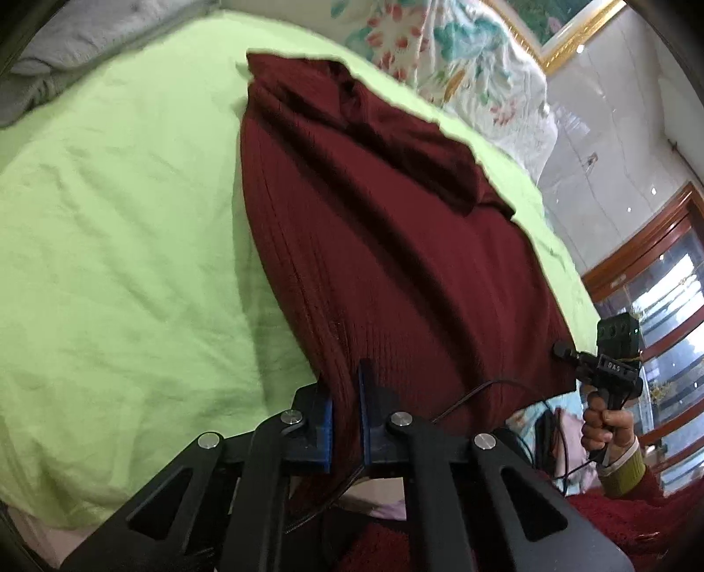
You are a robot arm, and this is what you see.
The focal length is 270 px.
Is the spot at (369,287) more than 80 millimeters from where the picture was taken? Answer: Yes
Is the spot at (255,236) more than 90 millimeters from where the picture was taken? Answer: Yes
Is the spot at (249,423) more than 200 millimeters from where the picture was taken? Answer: No
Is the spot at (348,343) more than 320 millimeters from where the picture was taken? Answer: No
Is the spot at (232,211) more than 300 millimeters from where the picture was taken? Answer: No
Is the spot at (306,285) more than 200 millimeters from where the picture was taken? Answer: No
